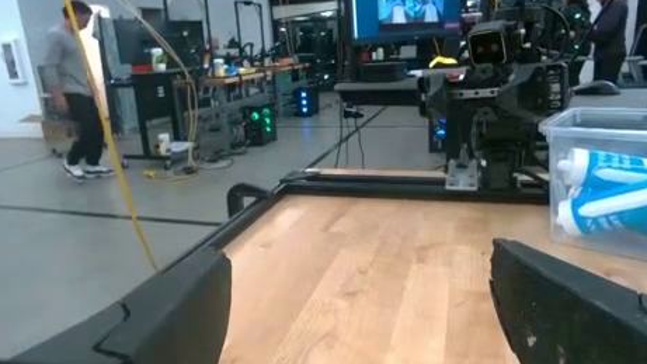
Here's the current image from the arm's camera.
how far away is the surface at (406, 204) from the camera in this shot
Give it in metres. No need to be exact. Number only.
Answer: 0.73
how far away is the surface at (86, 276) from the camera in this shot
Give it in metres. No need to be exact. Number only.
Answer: 2.47
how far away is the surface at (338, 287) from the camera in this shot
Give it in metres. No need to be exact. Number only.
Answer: 0.49
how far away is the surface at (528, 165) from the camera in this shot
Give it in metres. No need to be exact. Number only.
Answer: 0.73
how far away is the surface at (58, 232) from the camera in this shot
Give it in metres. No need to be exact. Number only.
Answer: 3.07
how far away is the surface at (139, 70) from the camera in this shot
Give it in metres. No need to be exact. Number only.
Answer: 4.51
